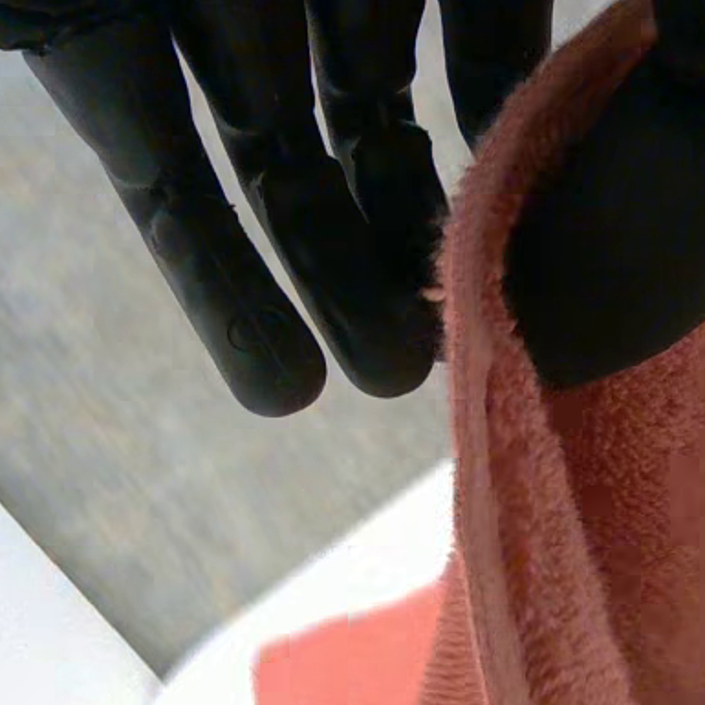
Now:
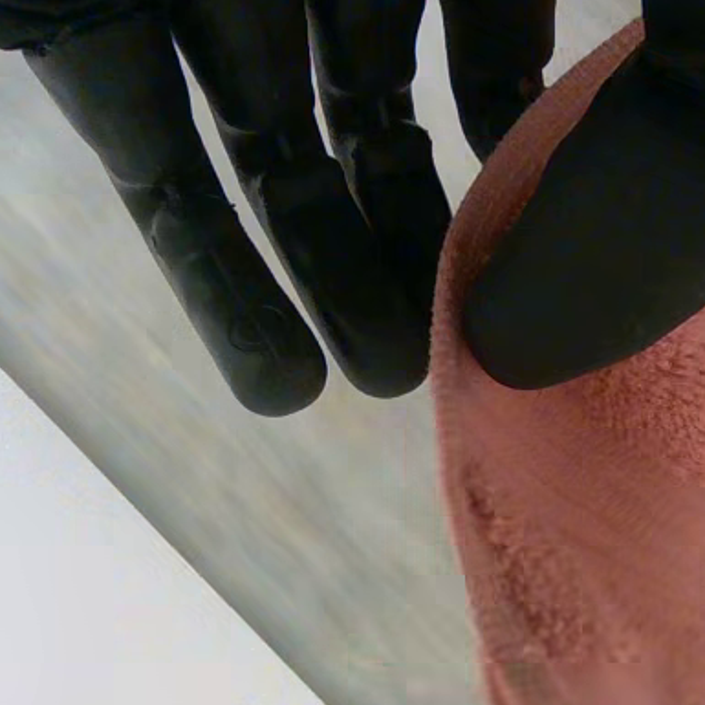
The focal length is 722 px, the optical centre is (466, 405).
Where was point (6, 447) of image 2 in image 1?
out of view
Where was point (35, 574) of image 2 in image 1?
out of view
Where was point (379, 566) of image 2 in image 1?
[34, 335]
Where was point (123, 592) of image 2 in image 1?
out of view
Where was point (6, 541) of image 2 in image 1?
out of view
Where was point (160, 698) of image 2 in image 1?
out of view
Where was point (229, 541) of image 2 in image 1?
out of view
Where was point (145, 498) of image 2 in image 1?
out of view
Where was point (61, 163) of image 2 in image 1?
out of view
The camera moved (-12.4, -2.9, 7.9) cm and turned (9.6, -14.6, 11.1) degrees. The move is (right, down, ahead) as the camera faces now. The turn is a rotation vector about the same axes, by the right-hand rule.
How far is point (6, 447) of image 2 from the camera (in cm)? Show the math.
In image 1: out of view, so can't triangulate
Depth ≈ 58.3 cm
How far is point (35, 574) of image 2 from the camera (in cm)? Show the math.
In image 1: out of view, so can't triangulate
Depth ≈ 54.4 cm
